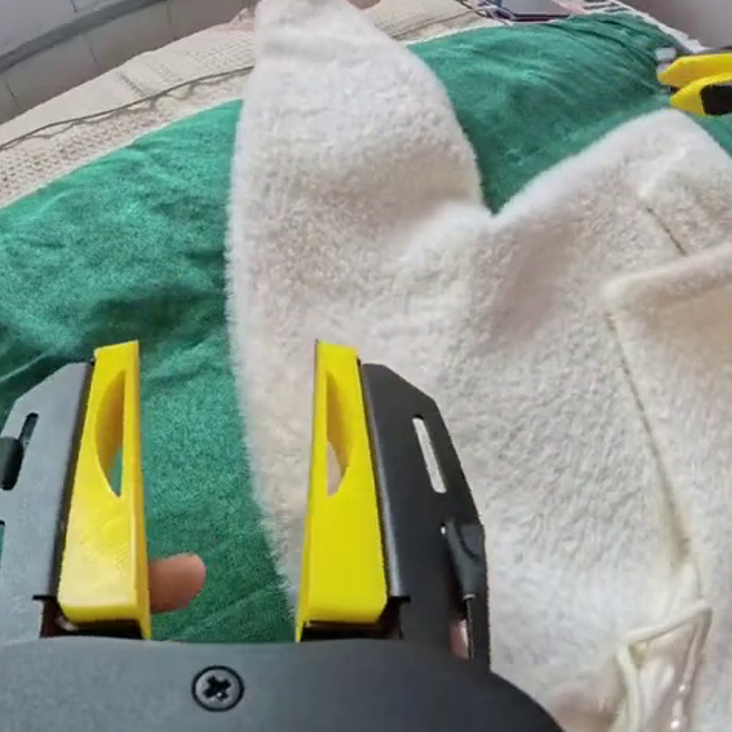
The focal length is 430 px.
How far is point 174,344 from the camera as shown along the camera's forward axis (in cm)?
23.6

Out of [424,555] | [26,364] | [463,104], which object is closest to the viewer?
[424,555]

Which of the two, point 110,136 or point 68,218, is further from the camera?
point 110,136

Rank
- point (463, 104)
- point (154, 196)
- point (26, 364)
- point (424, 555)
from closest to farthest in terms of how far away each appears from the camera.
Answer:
point (424, 555)
point (26, 364)
point (154, 196)
point (463, 104)

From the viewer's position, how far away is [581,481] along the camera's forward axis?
213mm

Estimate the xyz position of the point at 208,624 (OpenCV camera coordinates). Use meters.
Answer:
(-0.064, 0.119, 0.167)

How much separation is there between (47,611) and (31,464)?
3.2 cm

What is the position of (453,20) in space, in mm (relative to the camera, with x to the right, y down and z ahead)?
(154, -460, 492)

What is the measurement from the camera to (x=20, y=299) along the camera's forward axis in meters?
0.215

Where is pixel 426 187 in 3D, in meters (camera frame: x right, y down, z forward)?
(0.042, -0.110, 0.263)

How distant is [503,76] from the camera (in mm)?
397

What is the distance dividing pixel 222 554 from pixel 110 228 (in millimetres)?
222

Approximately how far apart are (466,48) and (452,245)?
344mm

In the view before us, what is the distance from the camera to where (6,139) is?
316 mm

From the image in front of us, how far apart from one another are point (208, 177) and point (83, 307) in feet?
0.418

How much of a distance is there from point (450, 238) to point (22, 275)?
0.279 meters

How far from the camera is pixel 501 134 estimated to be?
0.353 meters

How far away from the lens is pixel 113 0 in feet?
2.213

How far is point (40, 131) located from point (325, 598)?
50.4 centimetres

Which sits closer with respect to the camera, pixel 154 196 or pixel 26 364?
pixel 26 364

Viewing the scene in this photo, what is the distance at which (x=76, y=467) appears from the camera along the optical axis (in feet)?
0.232

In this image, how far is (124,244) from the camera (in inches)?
9.62

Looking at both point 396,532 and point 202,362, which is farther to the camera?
point 202,362
